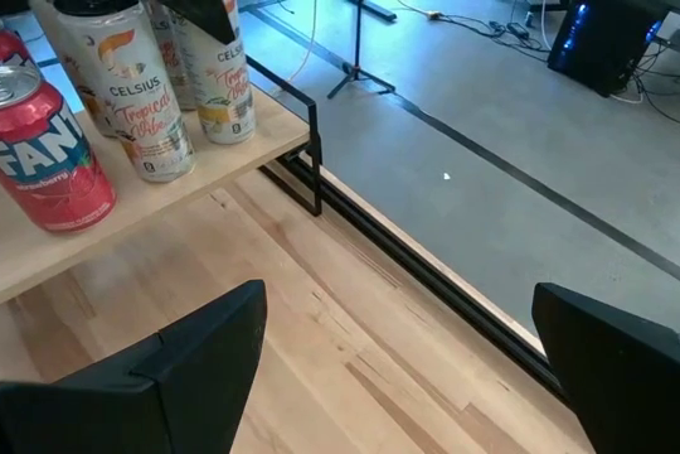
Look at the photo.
<question>After exchanging the two side halves of this picture, would the left half contain the white can seen at (107, 25)?
(A) no
(B) yes</question>
<answer>(A) no</answer>
<question>Would a sideways shift to the camera's left take the gripper away from or toward the red can seen at (20, 130)?
(A) away from
(B) toward</question>
<answer>(B) toward</answer>
